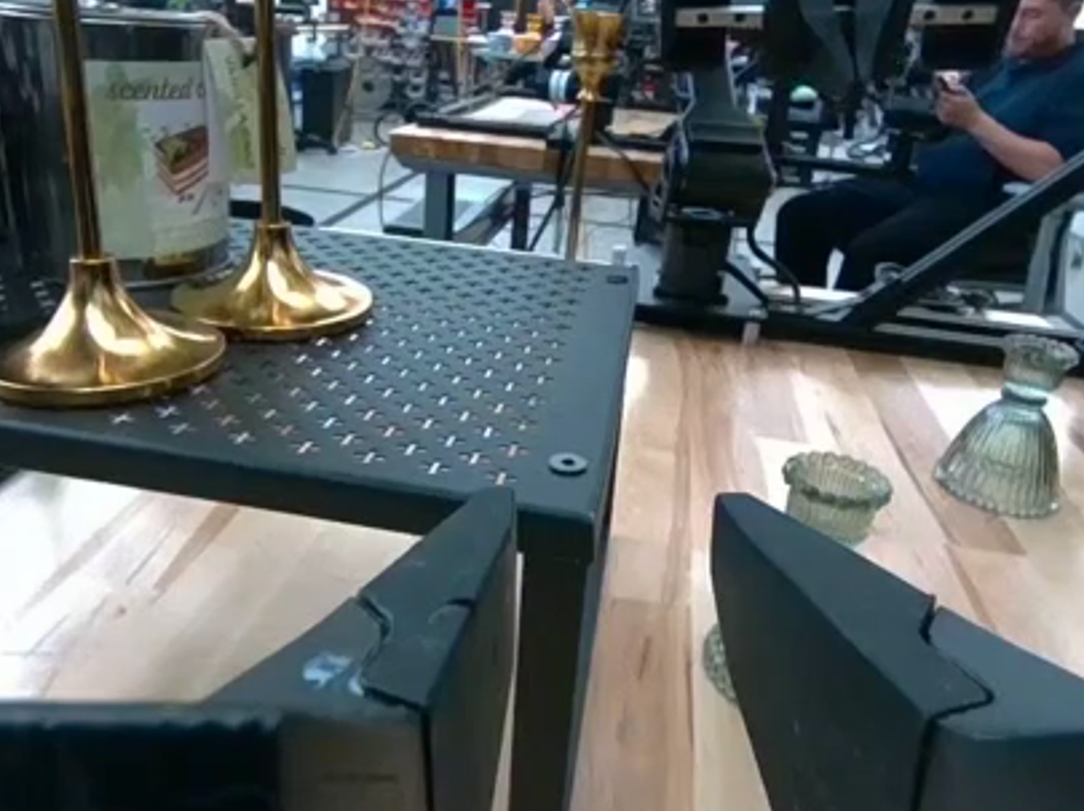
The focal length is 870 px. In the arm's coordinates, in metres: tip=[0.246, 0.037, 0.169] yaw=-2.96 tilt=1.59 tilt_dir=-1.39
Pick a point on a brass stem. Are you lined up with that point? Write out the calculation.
Brass stem: pixel (84, 242)
Spot straight below the gripper: below the image
Gap right in the image: about -0.144 m
Gap up in the image: about 0.157 m
Image right, in the arm's axes = (cos(yaw), sin(yaw)) = (cos(-2.96), sin(-2.96)) = (-0.984, -0.181)
Image up, in the arm's axes = (-sin(yaw), cos(yaw)) = (0.181, -0.984)
Move = gap right * image right + gap up * image up = -0.144 * (-0.984, -0.181) + 0.157 * (0.181, -0.984) = (0.170, -0.128) m
Target = tip + move = (0.246, 0.037) + (0.170, -0.128) = (0.416, -0.091) m
Distance to move = sqrt(0.170^2 + (-0.128)^2) = 0.213 m
Lined up (within 0.02 m)? 0.213 >= 0.02, so no
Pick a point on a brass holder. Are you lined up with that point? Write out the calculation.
Brass holder: pixel (113, 351)
Spot straight below the gripper: below the image
Gap right in the image: about -0.131 m
Gap up in the image: about 0.144 m
Image right, in the arm's axes = (cos(yaw), sin(yaw)) = (cos(-2.96), sin(-2.96)) = (-0.984, -0.181)
Image up, in the arm's axes = (-sin(yaw), cos(yaw)) = (0.181, -0.984)
Move = gap right * image right + gap up * image up = -0.131 * (-0.984, -0.181) + 0.144 * (0.181, -0.984) = (0.155, -0.118) m
Target = tip + move = (0.246, 0.037) + (0.155, -0.118) = (0.401, -0.081) m
Distance to move = sqrt(0.155^2 + (-0.118)^2) = 0.195 m
Lined up (within 0.02 m)? 0.195 >= 0.02, so no
